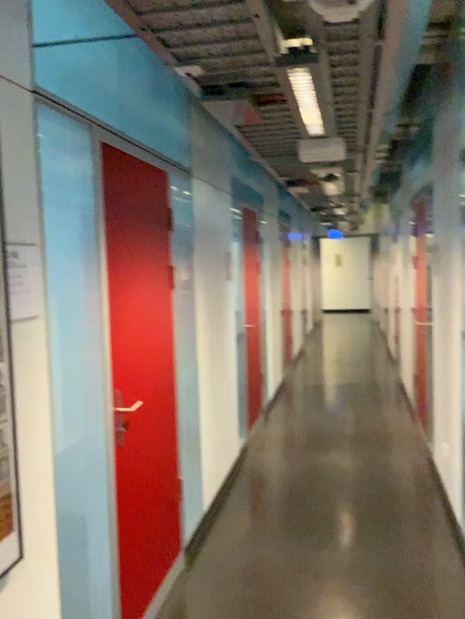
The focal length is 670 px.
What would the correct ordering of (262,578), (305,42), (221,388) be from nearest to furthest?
(305,42) < (262,578) < (221,388)

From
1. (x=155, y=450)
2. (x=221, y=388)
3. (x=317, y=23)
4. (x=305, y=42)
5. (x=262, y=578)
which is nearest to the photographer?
(x=317, y=23)

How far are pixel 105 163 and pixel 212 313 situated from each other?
198cm

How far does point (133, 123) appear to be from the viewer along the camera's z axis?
381 cm

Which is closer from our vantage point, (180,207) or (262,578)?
(262,578)

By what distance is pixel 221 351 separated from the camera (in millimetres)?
4729

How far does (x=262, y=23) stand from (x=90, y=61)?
228 centimetres

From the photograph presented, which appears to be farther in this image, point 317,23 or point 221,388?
point 221,388

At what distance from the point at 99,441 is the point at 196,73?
4.63 feet

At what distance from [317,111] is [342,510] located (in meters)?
2.69

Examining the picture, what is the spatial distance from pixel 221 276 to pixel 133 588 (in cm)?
239

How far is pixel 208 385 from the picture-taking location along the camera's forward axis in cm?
434

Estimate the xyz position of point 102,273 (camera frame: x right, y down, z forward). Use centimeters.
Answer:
(-49, -14, 252)

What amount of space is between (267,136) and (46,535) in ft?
8.30

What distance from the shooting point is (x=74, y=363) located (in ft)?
7.78

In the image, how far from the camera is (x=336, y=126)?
3.16 m

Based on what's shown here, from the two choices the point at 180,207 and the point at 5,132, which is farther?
the point at 180,207

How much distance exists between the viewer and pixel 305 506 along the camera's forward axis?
443cm

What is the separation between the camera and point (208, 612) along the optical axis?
312 centimetres

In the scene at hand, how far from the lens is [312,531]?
13.2 ft

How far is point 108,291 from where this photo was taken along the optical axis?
8.44ft

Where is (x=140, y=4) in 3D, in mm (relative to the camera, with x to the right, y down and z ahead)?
(-247, -815, 1786)

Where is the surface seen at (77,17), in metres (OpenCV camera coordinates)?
(-0.93, -1.75, 3.99)
